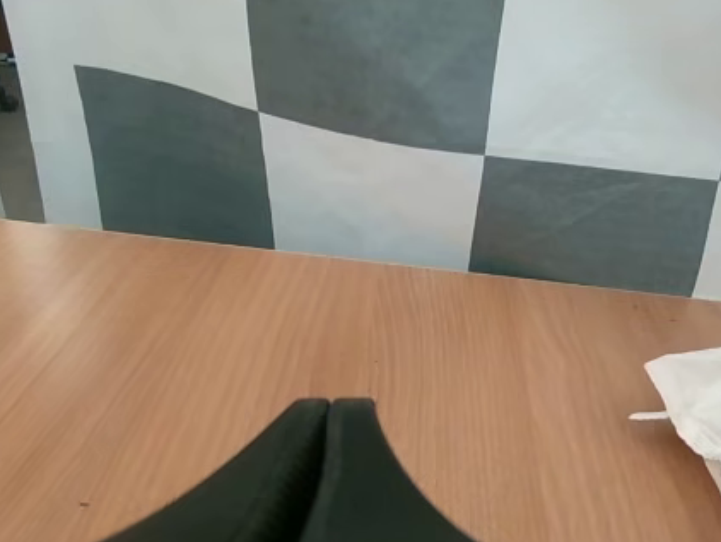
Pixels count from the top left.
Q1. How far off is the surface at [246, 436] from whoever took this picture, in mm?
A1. The depth is 311 mm.

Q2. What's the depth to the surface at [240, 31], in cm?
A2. Close to 42 cm.

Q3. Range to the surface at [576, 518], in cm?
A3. The camera is 27 cm from the surface at [576, 518].

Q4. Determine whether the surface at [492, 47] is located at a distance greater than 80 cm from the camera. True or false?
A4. False.

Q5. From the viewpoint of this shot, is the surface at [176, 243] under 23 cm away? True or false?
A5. False.

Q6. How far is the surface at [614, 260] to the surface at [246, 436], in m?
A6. Looks like 0.27 m.

